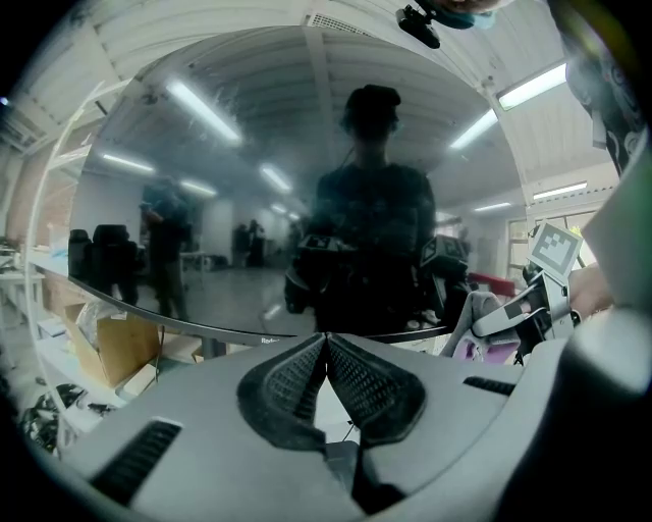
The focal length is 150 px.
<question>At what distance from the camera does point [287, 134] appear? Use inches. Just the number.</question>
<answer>5.7</answer>
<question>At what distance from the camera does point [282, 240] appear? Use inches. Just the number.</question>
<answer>6.2</answer>
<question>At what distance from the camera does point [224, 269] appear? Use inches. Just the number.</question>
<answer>6.1</answer>
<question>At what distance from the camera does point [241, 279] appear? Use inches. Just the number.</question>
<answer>6.2</answer>
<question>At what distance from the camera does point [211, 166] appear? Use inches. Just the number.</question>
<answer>5.7</answer>
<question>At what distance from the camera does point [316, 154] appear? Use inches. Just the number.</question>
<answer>5.9</answer>
